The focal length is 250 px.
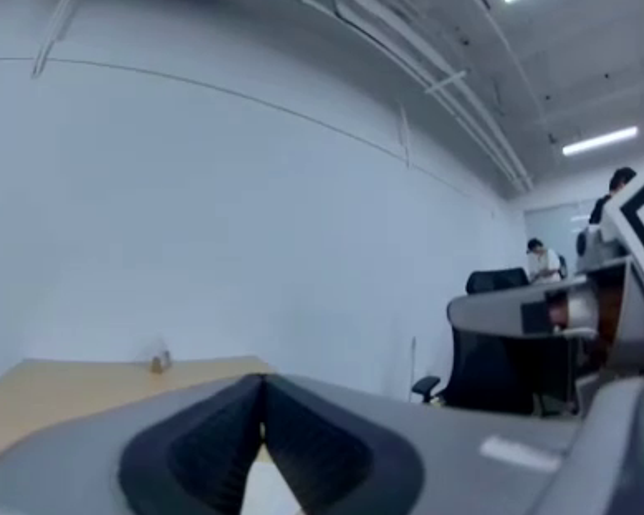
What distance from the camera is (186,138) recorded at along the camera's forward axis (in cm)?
96.0

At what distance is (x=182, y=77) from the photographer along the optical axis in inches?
38.08

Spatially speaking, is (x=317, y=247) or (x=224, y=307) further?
(x=317, y=247)

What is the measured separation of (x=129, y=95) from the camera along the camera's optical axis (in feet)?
2.594

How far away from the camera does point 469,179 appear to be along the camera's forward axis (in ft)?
10.819

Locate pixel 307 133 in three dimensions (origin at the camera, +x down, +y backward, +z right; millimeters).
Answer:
(-760, -1453, -64)

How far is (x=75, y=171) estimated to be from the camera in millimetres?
636

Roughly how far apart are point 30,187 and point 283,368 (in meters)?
1.401

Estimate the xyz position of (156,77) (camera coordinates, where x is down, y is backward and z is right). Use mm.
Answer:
(-910, -876, -751)

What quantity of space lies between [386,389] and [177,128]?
209.8cm

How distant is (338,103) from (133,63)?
1.370 metres

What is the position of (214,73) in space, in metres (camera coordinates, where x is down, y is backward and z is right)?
(-1.016, -1.084, -0.525)

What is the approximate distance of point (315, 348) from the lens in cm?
133.0

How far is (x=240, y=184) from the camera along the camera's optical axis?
3.689ft

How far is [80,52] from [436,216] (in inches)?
114.80

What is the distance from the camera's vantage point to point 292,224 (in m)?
1.301

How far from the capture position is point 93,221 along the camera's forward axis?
68.2cm

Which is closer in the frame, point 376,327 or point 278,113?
point 278,113

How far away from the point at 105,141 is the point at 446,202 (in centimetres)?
291.4

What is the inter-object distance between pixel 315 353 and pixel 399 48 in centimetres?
214.7

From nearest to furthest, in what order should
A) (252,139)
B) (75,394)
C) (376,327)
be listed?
(75,394) → (252,139) → (376,327)

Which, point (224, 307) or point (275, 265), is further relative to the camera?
point (275, 265)

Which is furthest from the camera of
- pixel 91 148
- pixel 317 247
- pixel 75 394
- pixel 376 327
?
pixel 376 327
